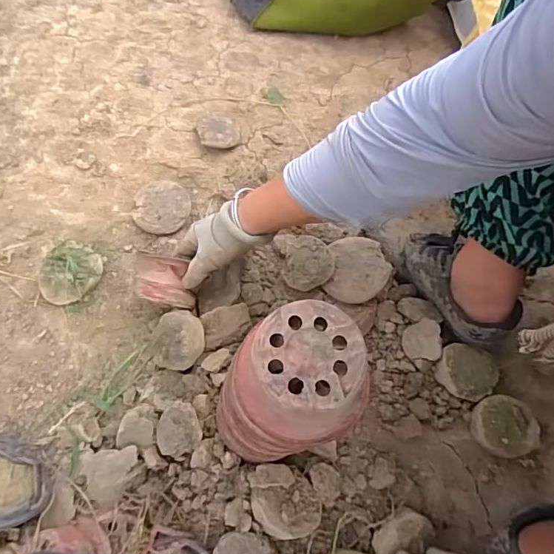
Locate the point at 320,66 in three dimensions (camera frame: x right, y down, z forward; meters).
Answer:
(0.085, -0.412, 0.851)

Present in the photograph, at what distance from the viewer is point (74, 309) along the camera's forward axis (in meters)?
0.579

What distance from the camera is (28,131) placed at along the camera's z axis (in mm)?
715

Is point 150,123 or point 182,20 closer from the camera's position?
point 150,123

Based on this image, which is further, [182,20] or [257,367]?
[182,20]

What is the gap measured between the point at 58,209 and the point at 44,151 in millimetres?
122

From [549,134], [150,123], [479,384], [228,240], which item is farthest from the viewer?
[150,123]

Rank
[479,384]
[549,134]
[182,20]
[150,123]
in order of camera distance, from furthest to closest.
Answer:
[182,20] → [150,123] → [479,384] → [549,134]

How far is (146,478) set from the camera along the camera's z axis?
49.1cm

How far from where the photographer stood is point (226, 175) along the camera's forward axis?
711 mm

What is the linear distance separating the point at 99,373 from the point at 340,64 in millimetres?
711

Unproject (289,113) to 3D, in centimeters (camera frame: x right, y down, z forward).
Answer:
(2.2, -29.6, 79.0)

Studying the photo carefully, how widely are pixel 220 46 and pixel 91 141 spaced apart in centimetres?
33.6

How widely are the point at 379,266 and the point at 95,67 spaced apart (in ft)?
2.100

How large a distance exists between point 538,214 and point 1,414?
0.637 meters

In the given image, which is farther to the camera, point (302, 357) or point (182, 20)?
point (182, 20)

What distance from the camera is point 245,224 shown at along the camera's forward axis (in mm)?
462

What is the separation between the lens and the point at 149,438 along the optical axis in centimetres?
49.1

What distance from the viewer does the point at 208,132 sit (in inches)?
28.14

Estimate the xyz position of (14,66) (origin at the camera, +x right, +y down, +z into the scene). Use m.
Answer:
(-0.482, -0.387, 0.784)

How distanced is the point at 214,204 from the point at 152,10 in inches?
20.56

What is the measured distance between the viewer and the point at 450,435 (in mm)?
560

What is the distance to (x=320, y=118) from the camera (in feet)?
2.594
